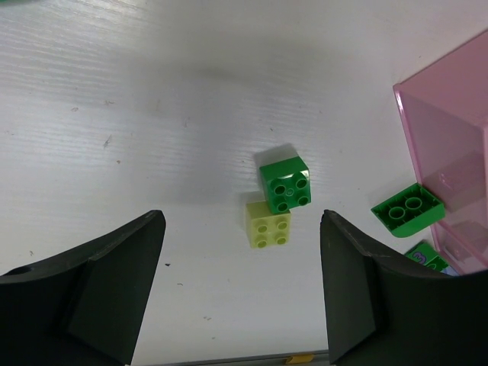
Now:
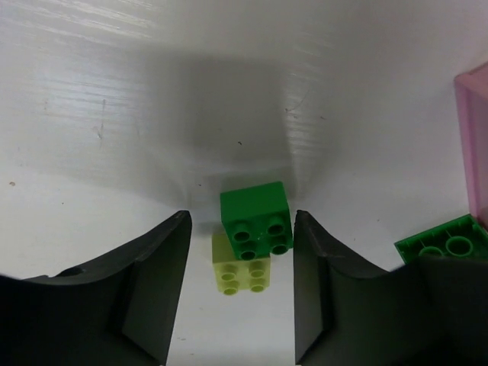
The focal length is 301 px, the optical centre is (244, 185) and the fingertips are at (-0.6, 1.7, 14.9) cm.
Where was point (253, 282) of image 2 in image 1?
[278, 235]
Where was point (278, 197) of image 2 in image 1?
[298, 164]
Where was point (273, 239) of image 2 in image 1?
[299, 193]
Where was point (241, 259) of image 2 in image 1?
[274, 213]
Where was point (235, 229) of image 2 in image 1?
[276, 184]
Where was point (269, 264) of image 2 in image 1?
[290, 218]
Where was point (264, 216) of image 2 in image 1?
[291, 174]
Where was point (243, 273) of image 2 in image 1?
[272, 226]
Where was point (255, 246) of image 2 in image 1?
[287, 199]
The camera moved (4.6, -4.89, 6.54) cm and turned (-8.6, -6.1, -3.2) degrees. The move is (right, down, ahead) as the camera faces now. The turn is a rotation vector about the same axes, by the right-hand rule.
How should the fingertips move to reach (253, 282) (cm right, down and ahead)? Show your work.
In image 1: (278, 235)
Lens distortion: small
Corrected for the turn = (278, 235) rotated by (8.6, 6.1, 3.2) degrees = (309, 193)
Disparity in y = 193 - 282 = -89 px
Pixels from centre = 193 - 185 = 8 px
Depth = (focal length * move down - pixels from centre * move ahead) / disparity = (301 * (-4.89) - 8 * 6.54) / (-89) = (-1471.89 - 52.32) / (-89) = -1524.21 / (-89) = 17.1 cm
Right of the camera = (x - centre x) * depth / focal length = (253 - 244) * 17.1 / 301 = 0.5 cm
Down from the camera = (y - centre y) * depth / focal length = (282 - 185) * 17.1 / 301 = 5.5 cm
From the fingertips = (right, down, depth) - fingertips = (0.5, 5.5, 17.1) - (-0.6, 1.7, 14.9) = (1.1, 3.8, 2.2) cm
Between the fingers? no
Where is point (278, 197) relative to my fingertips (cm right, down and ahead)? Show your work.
In image 1: (298, 164)
Lens distortion: small
Corrected for the turn = (298, 164) rotated by (8.6, 6.1, 3.2) degrees = (336, 121)
Disparity in y = 121 - 197 = -76 px
Pixels from centre = 121 - 185 = -64 px
Depth = (focal length * move down - pixels from centre * move ahead) / disparity = (301 * (-4.89) - (-64) * 6.54) / (-76) = (-1471.89 - (-418.56)) / (-76) = -1053.33 / (-76) = 13.9 cm
Right of the camera = (x - centre x) * depth / focal length = (278 - 244) * 13.9 / 301 = 1.6 cm
Down from the camera = (y - centre y) * depth / focal length = (197 - 185) * 13.9 / 301 = 0.6 cm
From the fingertips = (right, down, depth) - fingertips = (1.6, 0.6, 13.9) - (-0.6, 1.7, 14.9) = (2.2, -1.1, -1.0) cm
Between the fingers? maybe
